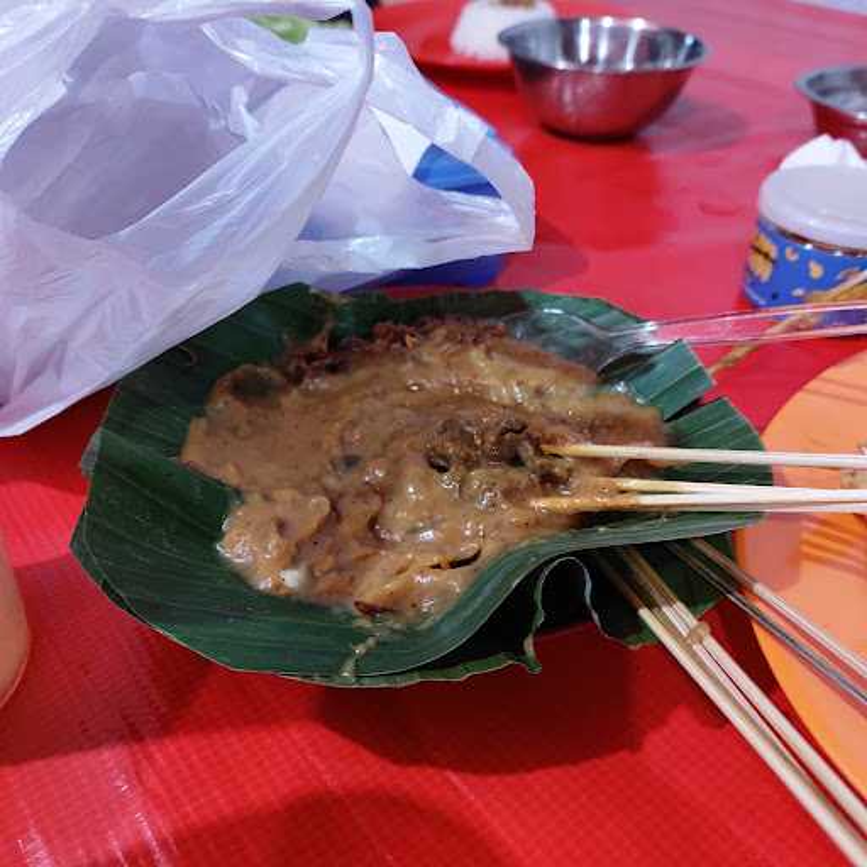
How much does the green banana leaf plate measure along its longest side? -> 223 mm.
